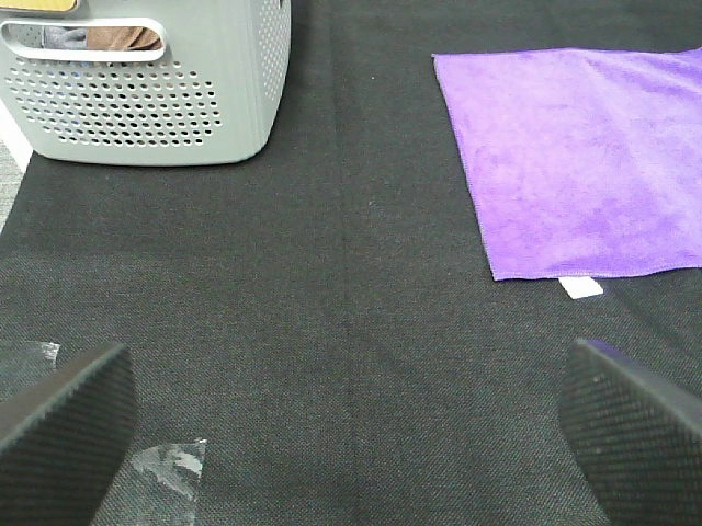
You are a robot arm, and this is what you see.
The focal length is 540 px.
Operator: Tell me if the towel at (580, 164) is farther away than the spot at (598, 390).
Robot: yes
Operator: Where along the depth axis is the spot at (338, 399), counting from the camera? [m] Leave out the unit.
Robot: 0.314
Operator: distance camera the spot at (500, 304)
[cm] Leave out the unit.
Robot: 35.9
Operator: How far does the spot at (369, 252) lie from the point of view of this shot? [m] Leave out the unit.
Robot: 0.385
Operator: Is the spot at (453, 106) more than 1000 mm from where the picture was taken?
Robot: no
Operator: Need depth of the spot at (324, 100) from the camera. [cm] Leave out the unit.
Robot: 50.0
